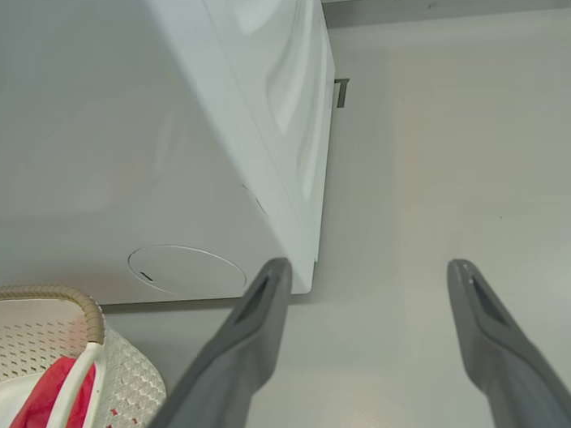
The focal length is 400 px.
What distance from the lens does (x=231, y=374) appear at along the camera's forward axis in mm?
71

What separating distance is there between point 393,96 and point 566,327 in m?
0.418

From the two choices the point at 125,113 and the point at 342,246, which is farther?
the point at 342,246

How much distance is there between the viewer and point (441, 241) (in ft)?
1.416

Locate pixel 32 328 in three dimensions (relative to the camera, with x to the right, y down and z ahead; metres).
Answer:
(-0.230, 0.107, 0.396)

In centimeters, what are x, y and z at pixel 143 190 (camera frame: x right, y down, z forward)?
(-9.8, -1.6, 29.9)

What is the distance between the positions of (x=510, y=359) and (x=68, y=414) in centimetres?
27.6

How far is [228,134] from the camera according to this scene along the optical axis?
0.842 feet

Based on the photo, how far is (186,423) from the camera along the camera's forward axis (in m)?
0.062

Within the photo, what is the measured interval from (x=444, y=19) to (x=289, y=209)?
0.595 meters

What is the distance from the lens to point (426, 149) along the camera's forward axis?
527mm

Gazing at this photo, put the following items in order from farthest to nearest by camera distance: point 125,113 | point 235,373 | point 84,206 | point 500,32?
1. point 500,32
2. point 84,206
3. point 125,113
4. point 235,373

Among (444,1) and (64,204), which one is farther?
(444,1)

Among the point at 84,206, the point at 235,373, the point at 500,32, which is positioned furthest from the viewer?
the point at 500,32

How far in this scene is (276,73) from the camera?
1.181ft

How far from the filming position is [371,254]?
0.446m

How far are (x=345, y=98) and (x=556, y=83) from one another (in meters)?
0.324

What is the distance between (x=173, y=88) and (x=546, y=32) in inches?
27.00

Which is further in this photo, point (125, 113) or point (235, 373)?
point (125, 113)

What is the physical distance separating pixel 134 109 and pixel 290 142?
0.532 feet

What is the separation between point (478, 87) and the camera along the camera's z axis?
58.2 cm

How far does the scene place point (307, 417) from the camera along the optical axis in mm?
357

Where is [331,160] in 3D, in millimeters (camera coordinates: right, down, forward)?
(66, -74, 561)
